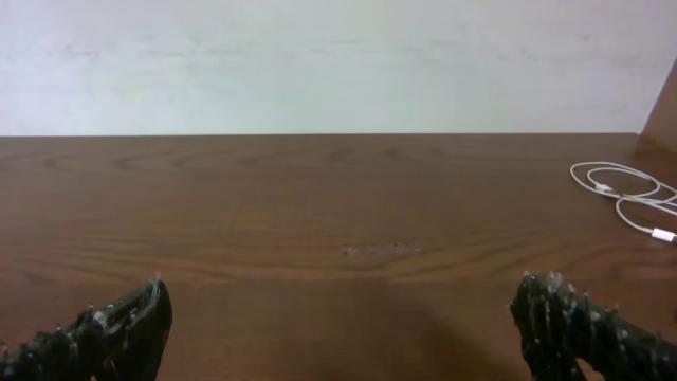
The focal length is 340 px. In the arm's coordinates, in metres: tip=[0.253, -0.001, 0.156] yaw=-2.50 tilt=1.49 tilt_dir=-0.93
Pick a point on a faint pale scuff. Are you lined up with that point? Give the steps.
Faint pale scuff: at (378, 251)
Where the gripper would land if lowered straight down: below the image
Error right in the image: about 0.040 m
Error up in the image: about 0.214 m
Image right, in the arm's axes = (cos(yaw), sin(yaw)) = (cos(-2.50), sin(-2.50)) = (-0.801, -0.598)
Image up, in the arm's axes = (-sin(yaw), cos(yaw)) = (0.598, -0.801)
Move = error right * image right + error up * image up = 0.040 * (-0.801, -0.598) + 0.214 * (0.598, -0.801) = (0.096, -0.195) m
New position = tip + move = (0.253, -0.001) + (0.096, -0.195) = (0.349, -0.196) m
Length of the move = sqrt(0.096^2 + (-0.195)^2) = 0.217 m
Lined up (within 0.02 m)? 0.217 >= 0.02, so no
